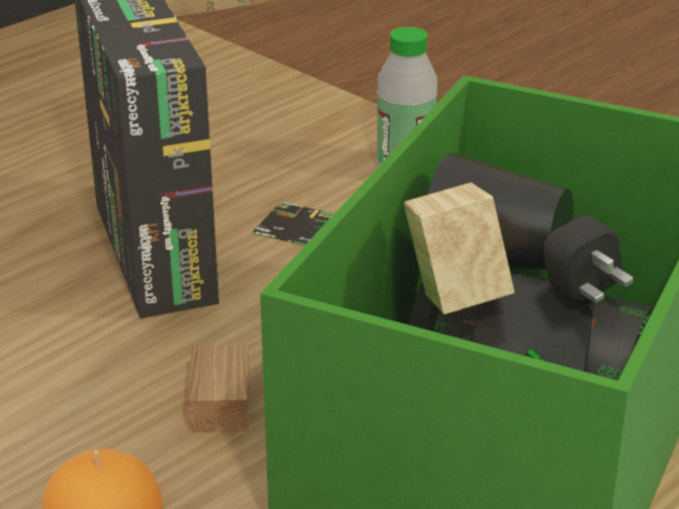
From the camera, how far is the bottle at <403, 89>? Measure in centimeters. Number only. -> 114.9
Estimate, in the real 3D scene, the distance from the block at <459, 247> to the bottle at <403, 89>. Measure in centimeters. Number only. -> 34.2
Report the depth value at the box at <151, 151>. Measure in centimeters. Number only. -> 96.3
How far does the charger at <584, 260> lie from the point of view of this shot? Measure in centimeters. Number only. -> 84.9
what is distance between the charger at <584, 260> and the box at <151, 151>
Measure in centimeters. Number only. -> 30.6
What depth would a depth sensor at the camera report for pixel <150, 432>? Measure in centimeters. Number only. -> 92.1
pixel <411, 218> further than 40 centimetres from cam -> yes
